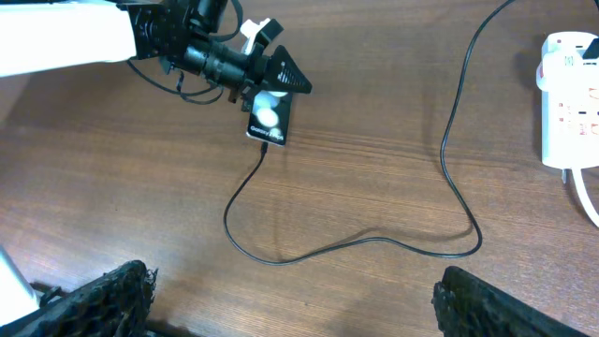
depth from camera for point (x=459, y=117)
Use millimeters. Reply in plain English.

The camera sees point (x=459, y=117) at a depth of 464 mm.

Which is closer: point (x=231, y=263), point (x=175, y=36)? Reply in plain English.

The nearer to the camera, of point (x=231, y=263) and point (x=175, y=36), is point (x=175, y=36).

How far is point (x=83, y=88) from where the picture was taken? Use millimeters. Reply in plain English.

The estimated depth of point (x=83, y=88) from the camera is 755 mm.

Pick the nearer of point (x=310, y=293) and point (x=78, y=150). Reply in plain English.

Of point (x=310, y=293) and point (x=78, y=150), the shallower in depth is point (x=310, y=293).

Tell me the distance from the camera to point (x=339, y=134). Use millimeters. Reply in plain English.

The depth of point (x=339, y=134) is 509 mm.

Judging from the image, how far is point (x=175, y=36) from point (x=459, y=117)? Use millimeters. Reply in plain English.

The vector from point (x=175, y=36) to point (x=459, y=117) has a length of 416 mm.

